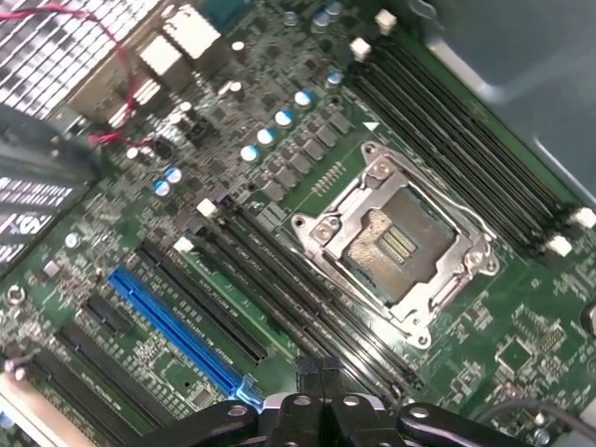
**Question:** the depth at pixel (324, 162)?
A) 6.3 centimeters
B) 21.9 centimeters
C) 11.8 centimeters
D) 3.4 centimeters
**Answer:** B) 21.9 centimeters

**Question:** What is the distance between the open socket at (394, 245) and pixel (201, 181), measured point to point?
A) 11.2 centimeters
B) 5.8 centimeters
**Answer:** A) 11.2 centimeters

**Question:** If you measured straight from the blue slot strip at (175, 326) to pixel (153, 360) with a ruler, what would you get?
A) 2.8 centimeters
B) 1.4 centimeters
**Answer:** A) 2.8 centimeters

